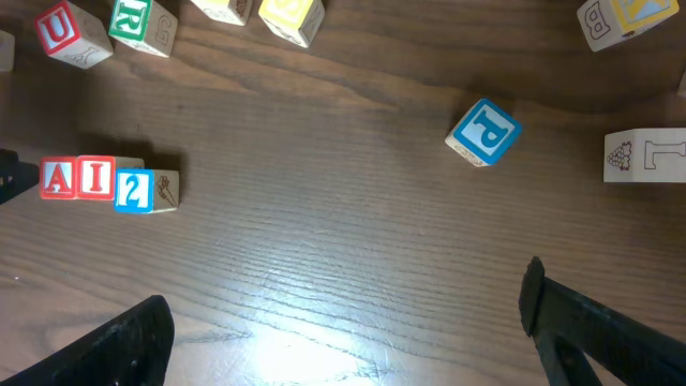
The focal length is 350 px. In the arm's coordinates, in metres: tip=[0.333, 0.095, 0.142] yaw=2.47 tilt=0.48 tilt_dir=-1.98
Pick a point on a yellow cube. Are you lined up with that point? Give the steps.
Yellow cube: at (292, 16)
Going straight down, the gripper lands at: (369, 247)
Error right in the image ≈ -0.046 m
Error up in the image ≈ 0.148 m
Image right, in the arm's axes = (cos(yaw), sin(yaw)) = (cos(2.47), sin(2.47)) = (-0.783, 0.622)
Image up, in the arm's axes = (-sin(yaw), cos(yaw)) = (-0.622, -0.783)
Move = error right × image right + error up × image up = -0.046 × (-0.783, 0.622) + 0.148 × (-0.622, -0.783) = (-0.056, -0.144) m
New position = tip + move = (0.333, 0.095) + (-0.056, -0.144) = (0.277, -0.049) m
Length of the move = √((-0.056)² + (-0.144)²) = 0.155 m
Lined up (within 0.02 m)? 0.155 ≥ 0.02, so no
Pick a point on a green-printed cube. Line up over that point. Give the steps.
Green-printed cube: at (144, 25)
Going straight down, the gripper lands at: (369, 247)
Error right in the image ≈ -0.150 m
Error up in the image ≈ 0.150 m
Image right, in the arm's axes = (cos(yaw), sin(yaw)) = (cos(2.47), sin(2.47)) = (-0.783, 0.622)
Image up, in the arm's axes = (-sin(yaw), cos(yaw)) = (-0.622, -0.783)
Move = error right × image right + error up × image up = -0.150 × (-0.783, 0.622) + 0.150 × (-0.622, -0.783) = (0.024, -0.211) m
New position = tip + move = (0.333, 0.095) + (0.024, -0.211) = (0.357, -0.116) m
Length of the move = √(0.024² + (-0.211)²) = 0.212 m
Lined up already (within 0.02 m)? 0.212 ≥ 0.02, so no
